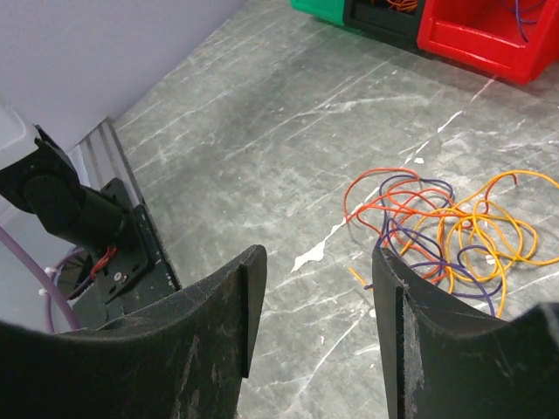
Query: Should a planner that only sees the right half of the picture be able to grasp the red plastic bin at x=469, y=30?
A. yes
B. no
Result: A. yes
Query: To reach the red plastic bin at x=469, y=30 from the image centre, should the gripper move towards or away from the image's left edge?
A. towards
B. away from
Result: B. away from
